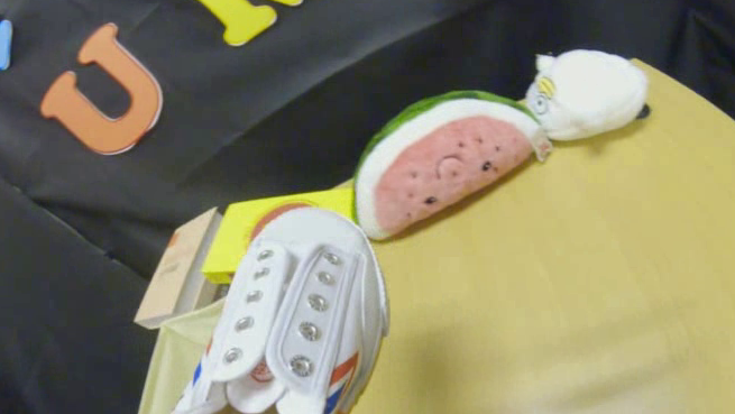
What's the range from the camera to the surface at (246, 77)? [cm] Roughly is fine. About 63 cm from the camera.
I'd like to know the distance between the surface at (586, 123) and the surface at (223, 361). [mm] They're about 518 mm apart.
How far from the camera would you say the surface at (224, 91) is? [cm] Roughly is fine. The depth is 64 cm.
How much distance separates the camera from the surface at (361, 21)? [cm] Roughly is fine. I'd say 58 cm.
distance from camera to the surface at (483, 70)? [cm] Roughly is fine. It's 66 cm away.
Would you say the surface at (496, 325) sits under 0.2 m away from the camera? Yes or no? No.
